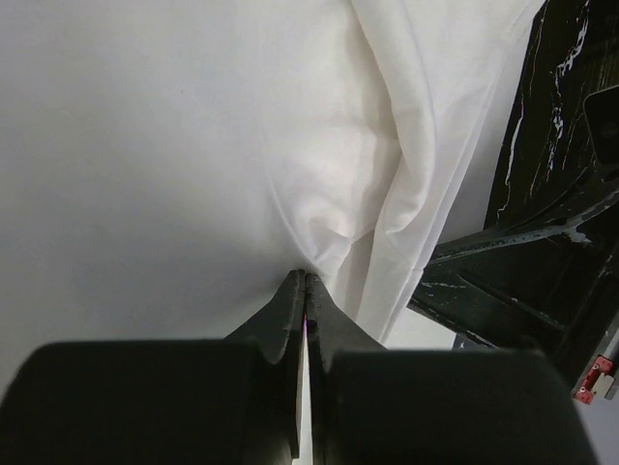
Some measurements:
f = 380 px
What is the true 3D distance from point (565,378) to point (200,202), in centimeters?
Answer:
15.4cm
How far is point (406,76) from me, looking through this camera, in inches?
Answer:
5.6in
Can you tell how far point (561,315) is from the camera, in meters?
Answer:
0.159m
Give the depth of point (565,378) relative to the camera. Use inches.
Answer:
5.8in
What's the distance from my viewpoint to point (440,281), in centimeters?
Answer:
16.5cm
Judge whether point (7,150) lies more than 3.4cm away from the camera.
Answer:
Yes
